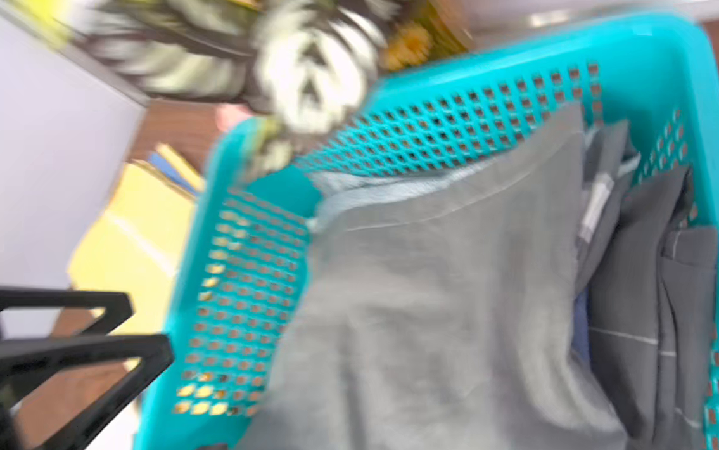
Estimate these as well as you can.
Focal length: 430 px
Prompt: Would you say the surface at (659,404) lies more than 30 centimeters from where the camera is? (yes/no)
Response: No.

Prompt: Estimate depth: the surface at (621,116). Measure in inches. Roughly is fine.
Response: 10 inches.

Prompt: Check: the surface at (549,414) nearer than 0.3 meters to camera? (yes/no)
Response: Yes.

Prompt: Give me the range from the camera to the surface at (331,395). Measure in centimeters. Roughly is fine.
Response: 30 centimeters.

